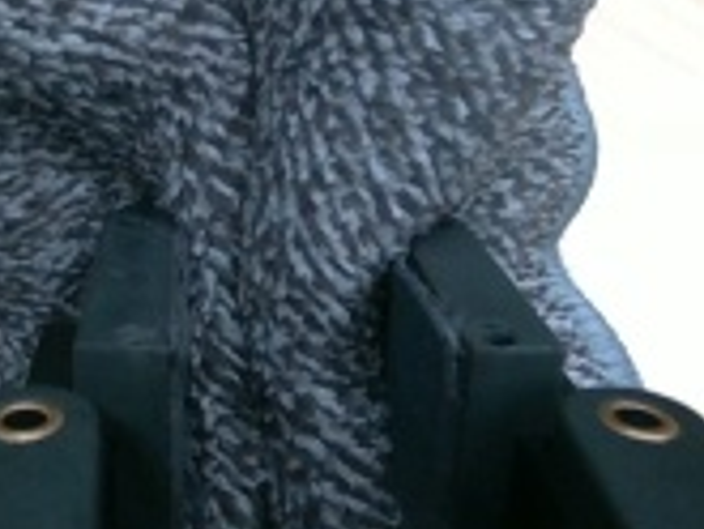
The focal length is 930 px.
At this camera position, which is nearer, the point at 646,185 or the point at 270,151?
the point at 270,151

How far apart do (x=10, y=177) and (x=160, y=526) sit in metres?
0.04

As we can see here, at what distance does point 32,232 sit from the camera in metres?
0.09

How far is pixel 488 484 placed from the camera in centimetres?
7.7

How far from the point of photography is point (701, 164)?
298mm

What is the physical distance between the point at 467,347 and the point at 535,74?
27 millimetres

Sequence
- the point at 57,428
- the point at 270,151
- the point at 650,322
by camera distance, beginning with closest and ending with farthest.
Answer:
the point at 57,428
the point at 270,151
the point at 650,322

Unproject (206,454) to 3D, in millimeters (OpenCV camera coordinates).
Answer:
(-14, 18, 90)

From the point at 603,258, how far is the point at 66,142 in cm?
21.0

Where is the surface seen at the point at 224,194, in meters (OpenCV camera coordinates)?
(-0.012, -0.007, 0.088)

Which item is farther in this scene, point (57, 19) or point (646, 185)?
point (646, 185)

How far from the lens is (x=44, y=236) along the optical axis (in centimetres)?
8.8

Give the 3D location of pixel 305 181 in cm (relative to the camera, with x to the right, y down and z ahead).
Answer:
(-0.4, -0.8, 8.4)

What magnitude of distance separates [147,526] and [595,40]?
267mm

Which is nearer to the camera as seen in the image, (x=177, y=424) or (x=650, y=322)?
(x=177, y=424)

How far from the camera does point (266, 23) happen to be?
83mm

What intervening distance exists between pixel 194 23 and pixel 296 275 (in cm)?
2.5

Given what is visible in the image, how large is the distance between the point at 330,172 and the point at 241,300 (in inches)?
0.61

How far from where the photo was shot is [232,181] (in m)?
0.09

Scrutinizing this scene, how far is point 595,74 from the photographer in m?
0.30

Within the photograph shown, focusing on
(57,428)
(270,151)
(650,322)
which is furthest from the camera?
(650,322)

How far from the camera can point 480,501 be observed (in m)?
0.08

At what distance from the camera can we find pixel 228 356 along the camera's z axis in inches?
3.53
